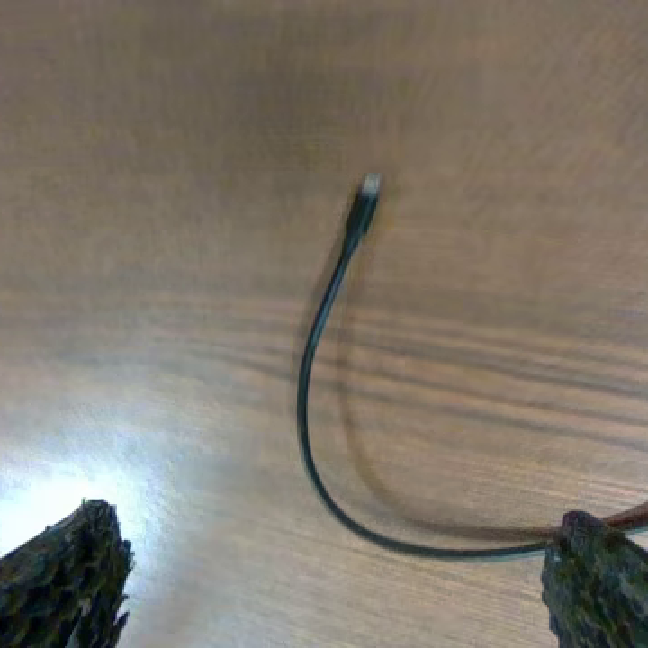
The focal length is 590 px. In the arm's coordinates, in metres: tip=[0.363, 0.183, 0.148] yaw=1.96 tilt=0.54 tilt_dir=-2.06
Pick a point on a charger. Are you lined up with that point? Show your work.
Charger: at (360, 215)
Spot straight below the gripper: (477, 402)
Offset right in the picture ≈ -0.048 m
Offset up in the picture ≈ 0.077 m
Picture right, in the arm's axes = (cos(yaw), sin(yaw)) = (cos(1.96), sin(1.96)) = (-0.379, 0.925)
Picture up, in the arm's axes = (-sin(yaw), cos(yaw)) = (-0.925, -0.379)
Move = offset right × picture right + offset up × picture up = -0.048 × (-0.379, 0.925) + 0.077 × (-0.925, -0.379) = (-0.053, -0.074) m
Goal = tip + move = (0.363, 0.183) + (-0.053, -0.074) = (0.310, 0.109) m
Distance to move = √((-0.053)² + (-0.074)²) = 0.091 m
Lined up (within 0.02 m)? 0.091 ≥ 0.02, so no
